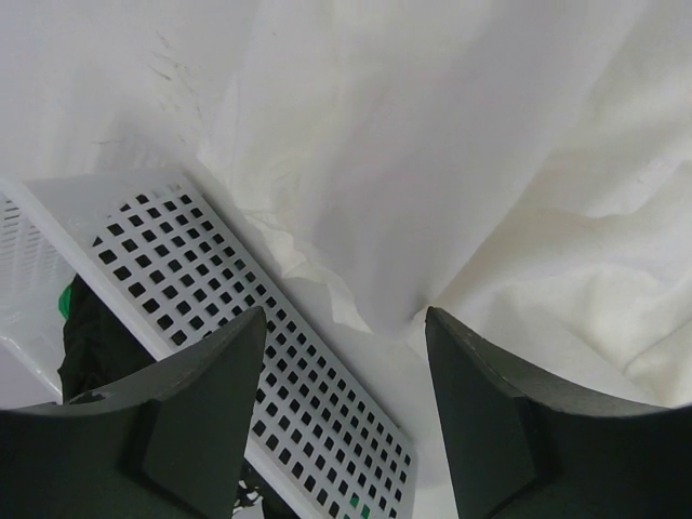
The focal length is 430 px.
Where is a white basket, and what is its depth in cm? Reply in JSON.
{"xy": [137, 233], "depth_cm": 22.5}
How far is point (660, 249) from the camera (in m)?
0.14
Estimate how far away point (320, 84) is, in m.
0.18
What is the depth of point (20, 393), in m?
0.42
